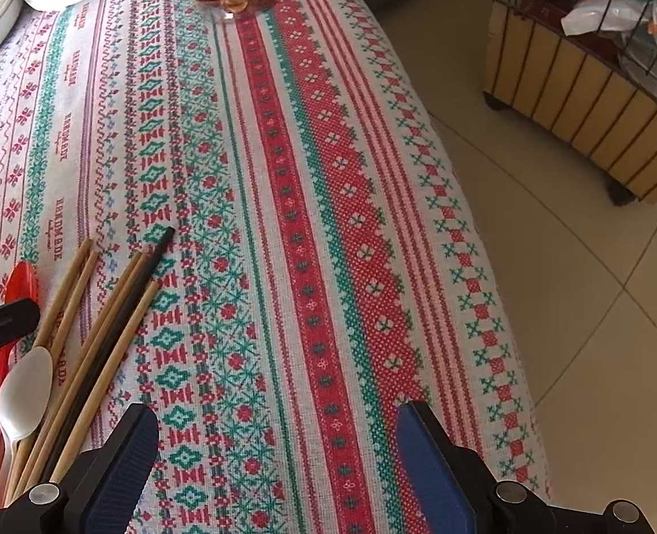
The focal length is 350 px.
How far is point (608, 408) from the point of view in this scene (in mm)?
425

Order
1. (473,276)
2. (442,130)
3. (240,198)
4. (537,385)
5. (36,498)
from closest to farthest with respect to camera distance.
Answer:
(36,498) < (473,276) < (240,198) < (537,385) < (442,130)

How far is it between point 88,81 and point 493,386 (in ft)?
1.03

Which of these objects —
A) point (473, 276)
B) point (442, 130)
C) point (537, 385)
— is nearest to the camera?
point (473, 276)

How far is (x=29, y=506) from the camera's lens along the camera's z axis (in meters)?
0.06

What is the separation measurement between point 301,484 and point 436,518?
0.08 m

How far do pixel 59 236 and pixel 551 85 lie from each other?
0.52 metres

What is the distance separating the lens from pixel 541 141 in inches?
20.69

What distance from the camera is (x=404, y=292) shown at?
168 millimetres

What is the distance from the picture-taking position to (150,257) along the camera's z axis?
195 millimetres

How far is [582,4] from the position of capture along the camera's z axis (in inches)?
11.64

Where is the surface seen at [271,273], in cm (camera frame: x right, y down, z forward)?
(-2.5, 0.3, 18.2)

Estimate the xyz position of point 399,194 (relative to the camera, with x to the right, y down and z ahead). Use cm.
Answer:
(3.2, -3.2, 18.2)

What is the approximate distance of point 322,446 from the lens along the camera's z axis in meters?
0.15

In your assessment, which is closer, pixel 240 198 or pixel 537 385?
pixel 240 198

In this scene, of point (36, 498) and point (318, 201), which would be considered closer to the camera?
point (36, 498)

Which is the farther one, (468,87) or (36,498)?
(468,87)

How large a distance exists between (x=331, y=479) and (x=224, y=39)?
0.26m

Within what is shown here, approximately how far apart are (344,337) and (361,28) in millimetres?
182

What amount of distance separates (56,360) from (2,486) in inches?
3.54

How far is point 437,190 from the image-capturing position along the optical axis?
0.606 ft

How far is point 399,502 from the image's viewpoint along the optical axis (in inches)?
5.59

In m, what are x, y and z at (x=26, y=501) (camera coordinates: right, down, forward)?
(-0.059, 0.046, 0.057)
